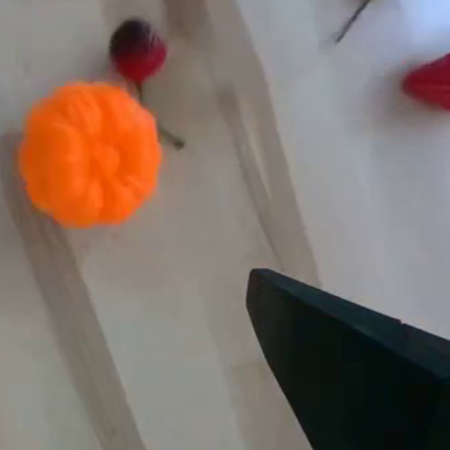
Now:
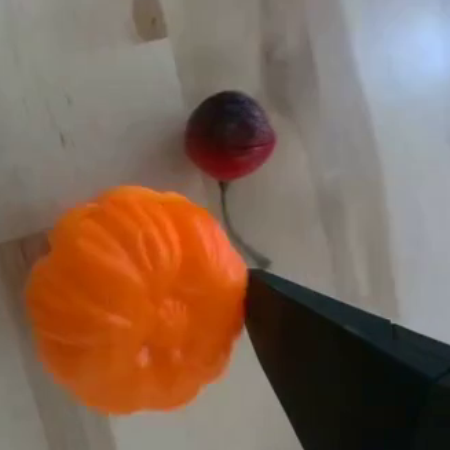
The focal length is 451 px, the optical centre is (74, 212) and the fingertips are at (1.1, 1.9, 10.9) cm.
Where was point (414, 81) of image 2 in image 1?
[283, 4]
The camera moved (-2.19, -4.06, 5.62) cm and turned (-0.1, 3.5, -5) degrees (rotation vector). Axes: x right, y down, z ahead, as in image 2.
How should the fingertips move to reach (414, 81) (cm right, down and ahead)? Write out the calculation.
In image 1: (283, 4)
Lens distortion: small
With the camera's turn undone = (283, 4) rotated by (0.1, -3.5, 5) degrees = (267, 26)
Shift in x = 267 - 414 = -147 px
Pixels from centre = 267 - 74 = 193 px
Depth = (focal length · move right - pixels from centre · move ahead) / shift = (451 · (-2.19) - 193 · 5.62) / (-147) = (-987.69 - 1084.66) / (-147) = -2072.35 / (-147) = 14.1 cm
Right of the camera ≈ 10.8 cm
Down from the camera ≈ -4.1 cm
From the fingertips = (right, down, depth) - fingertips = (10.8, -4.1, 14.1) - (1.1, 1.9, 10.9) = (9.7, -6.0, 3.2) cm
Between the fingers? no
